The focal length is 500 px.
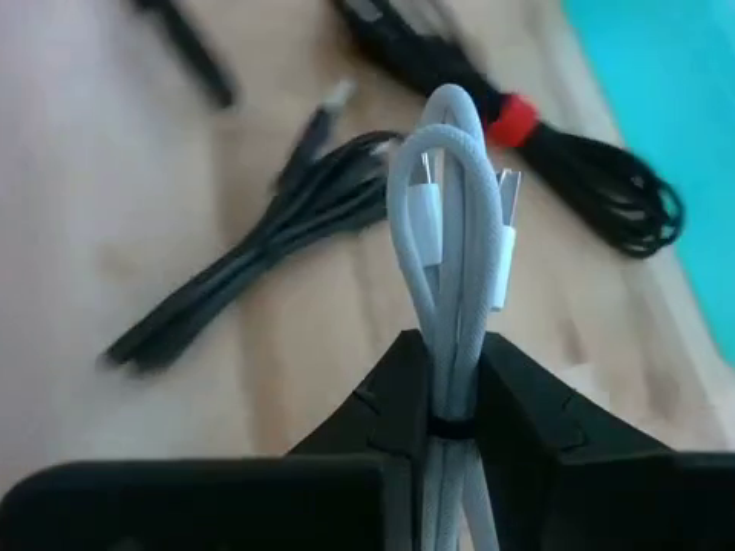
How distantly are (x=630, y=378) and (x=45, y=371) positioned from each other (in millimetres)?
204

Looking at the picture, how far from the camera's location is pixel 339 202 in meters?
0.175

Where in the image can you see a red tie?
(512,121)

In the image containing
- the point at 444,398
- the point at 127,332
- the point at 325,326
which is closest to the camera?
the point at 444,398

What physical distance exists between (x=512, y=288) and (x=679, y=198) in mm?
99

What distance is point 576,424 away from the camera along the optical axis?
64 millimetres

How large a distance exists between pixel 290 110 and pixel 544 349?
0.442 feet

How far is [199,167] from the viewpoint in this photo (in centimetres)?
17.8

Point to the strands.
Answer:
[454, 401]

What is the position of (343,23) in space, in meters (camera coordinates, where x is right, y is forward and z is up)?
(-0.009, 0.199, 0.100)

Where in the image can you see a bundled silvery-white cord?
[454, 228]

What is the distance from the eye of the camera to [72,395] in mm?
146

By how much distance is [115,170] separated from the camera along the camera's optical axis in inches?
6.69

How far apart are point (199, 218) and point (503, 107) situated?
0.422 ft

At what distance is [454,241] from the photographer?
94mm

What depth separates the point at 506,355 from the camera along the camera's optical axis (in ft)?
0.295

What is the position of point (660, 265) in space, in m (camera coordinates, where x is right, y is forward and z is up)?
(0.135, 0.218, 0.005)

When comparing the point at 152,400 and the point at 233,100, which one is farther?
the point at 233,100

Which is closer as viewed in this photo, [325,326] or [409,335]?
[409,335]

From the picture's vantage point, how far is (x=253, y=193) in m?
0.180
